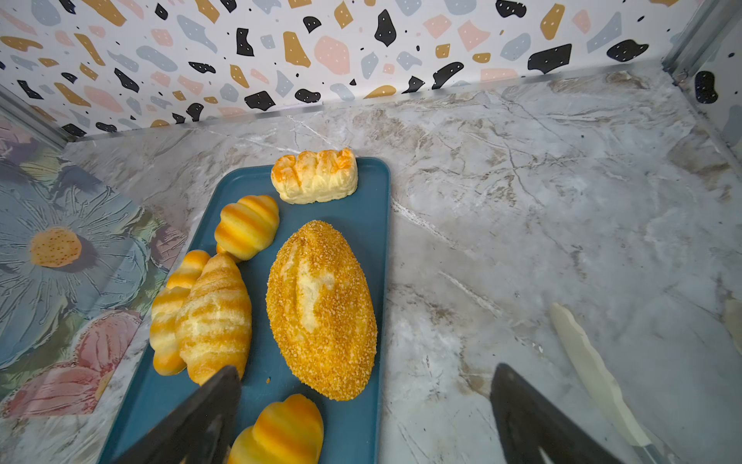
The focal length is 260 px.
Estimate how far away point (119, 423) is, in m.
0.26
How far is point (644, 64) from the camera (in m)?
0.35
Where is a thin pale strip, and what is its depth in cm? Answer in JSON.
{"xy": [590, 369], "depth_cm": 19.4}
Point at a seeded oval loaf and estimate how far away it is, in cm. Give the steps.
Position in the image: (321, 309)
Edges: (270, 326), (371, 299)
Size in the image = sqrt((371 - 270)**2 + (326 - 299)**2) = 105 px
True size ~ 9.4 cm
Distance from the camera = focal length * true size / size in the image = 260 * 9.4 / 105 = 23.3 cm
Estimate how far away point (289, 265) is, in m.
0.24
